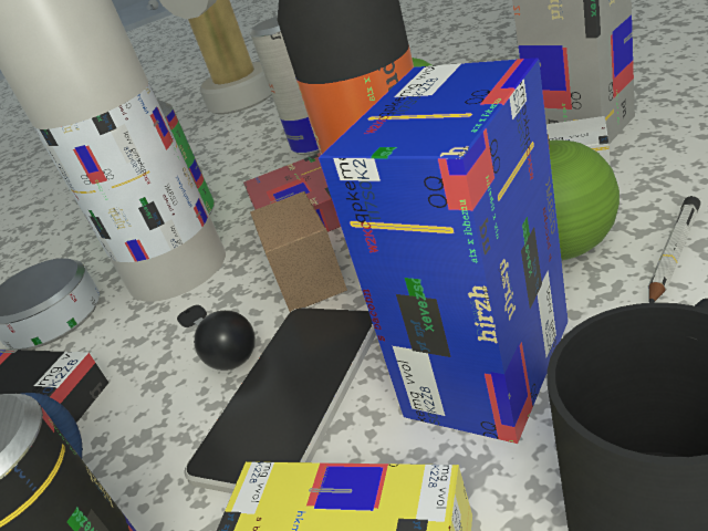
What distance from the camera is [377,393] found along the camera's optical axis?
15.38 inches

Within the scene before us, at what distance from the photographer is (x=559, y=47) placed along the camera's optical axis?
52.3cm

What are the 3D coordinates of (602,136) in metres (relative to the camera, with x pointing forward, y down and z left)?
(0.488, -0.095, -0.184)

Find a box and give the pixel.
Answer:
(299, 251)

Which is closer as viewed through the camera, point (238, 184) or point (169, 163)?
point (169, 163)

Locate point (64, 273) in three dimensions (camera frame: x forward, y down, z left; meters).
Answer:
(0.551, 0.007, 0.238)

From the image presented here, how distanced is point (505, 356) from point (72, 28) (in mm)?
344

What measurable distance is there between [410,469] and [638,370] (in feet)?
0.350

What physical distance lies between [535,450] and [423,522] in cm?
8.8

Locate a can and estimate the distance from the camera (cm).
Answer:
[41,303], 52.0 cm

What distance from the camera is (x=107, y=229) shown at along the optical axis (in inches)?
20.08

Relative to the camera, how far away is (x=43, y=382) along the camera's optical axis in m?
0.438

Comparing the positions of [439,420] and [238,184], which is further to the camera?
[238,184]

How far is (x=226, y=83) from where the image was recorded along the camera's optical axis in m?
0.888

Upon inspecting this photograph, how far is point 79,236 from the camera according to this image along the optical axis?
2.278 ft

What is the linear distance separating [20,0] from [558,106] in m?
0.403

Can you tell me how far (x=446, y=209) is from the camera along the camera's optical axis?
0.264m

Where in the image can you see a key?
(191,316)

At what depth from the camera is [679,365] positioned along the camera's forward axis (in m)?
0.269

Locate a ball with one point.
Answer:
[225, 340]
